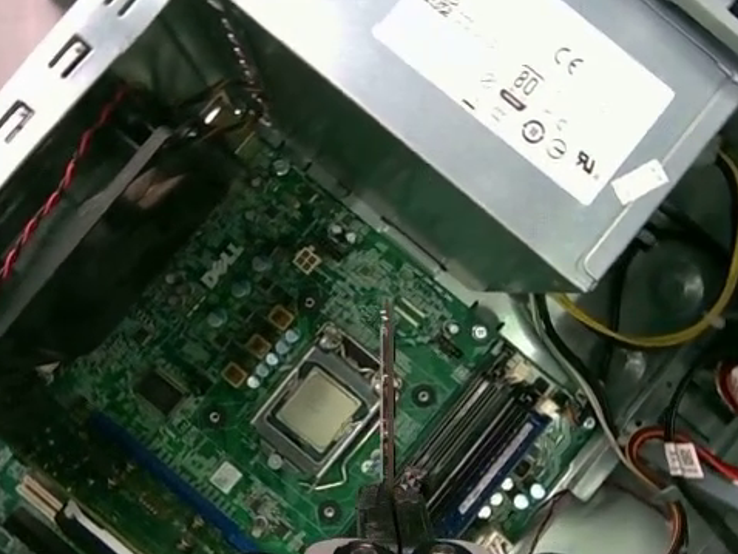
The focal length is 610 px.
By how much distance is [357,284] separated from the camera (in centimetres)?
31.2

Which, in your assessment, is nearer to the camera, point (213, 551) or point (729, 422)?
point (213, 551)

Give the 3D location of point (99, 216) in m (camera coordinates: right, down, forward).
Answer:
(-0.074, -0.017, 0.166)

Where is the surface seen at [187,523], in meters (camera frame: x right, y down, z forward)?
(-0.083, 0.113, 0.277)

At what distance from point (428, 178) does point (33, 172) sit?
0.11 meters

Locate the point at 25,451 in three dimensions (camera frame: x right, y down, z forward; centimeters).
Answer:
(-13.5, 6.8, 23.5)

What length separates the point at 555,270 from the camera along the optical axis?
17.4cm

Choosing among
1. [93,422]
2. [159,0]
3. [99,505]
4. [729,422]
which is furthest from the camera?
[729,422]

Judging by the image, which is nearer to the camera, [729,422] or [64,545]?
[64,545]

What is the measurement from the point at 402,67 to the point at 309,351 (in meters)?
0.17

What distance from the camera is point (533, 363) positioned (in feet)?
1.04

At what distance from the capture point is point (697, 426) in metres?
0.32

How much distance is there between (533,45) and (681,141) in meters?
0.05

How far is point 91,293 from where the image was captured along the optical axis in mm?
208

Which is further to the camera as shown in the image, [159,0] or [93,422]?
[93,422]

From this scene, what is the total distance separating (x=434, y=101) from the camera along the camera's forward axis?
0.17 meters

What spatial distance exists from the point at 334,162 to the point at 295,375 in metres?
0.11

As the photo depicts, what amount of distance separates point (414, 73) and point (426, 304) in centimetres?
15.9

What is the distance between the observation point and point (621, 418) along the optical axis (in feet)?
1.06

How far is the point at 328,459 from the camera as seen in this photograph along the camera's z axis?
0.30m

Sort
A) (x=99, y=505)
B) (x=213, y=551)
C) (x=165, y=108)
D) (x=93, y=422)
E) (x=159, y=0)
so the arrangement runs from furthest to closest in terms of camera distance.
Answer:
(x=93, y=422), (x=213, y=551), (x=99, y=505), (x=165, y=108), (x=159, y=0)

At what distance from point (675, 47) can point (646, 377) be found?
202 millimetres

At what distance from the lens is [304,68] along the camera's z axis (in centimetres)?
17.8
